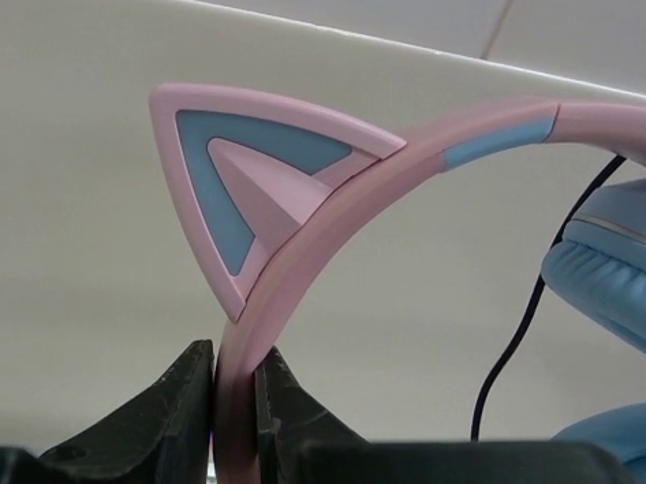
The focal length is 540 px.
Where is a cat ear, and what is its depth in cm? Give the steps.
Pixel: (253, 159)
Edge pixels: (167, 85), (307, 220)
Apparent span = √((307 - 167)² + (220 - 85)²) = 194 px
Physical span ≈ 3.9 cm
Distance from the camera = focal length · physical span / apparent span = 540 · 3.9 / 194 = 10.9 cm
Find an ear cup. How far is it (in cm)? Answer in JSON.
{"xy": [623, 264], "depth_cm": 12.6}
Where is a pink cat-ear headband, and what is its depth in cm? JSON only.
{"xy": [277, 178], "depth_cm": 11.3}
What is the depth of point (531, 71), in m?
0.384
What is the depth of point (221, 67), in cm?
36.7
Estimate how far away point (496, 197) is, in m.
0.445
